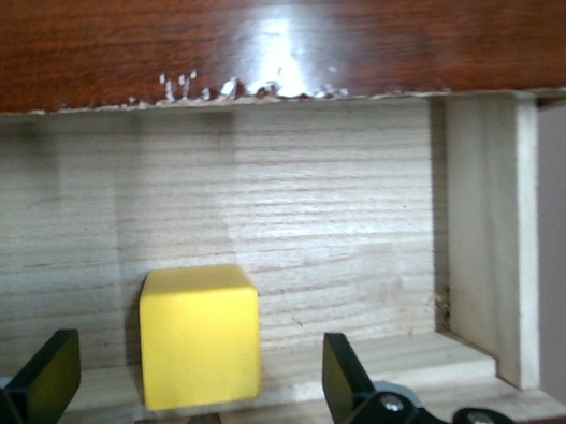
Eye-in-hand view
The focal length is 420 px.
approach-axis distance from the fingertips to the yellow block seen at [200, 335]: 16 mm.
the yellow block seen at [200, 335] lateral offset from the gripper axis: 3 mm left.
